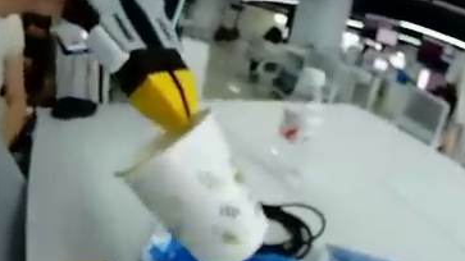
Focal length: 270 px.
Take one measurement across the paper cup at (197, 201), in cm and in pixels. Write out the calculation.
Physical size ≈ 5.6 cm
Endpoints: (168, 228), (235, 167)
Apparent size = sqrt((235 - 168)^2 + (228 - 167)^2) = 91 px
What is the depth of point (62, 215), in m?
0.267
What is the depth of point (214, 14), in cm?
495.6
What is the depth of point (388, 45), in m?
2.789
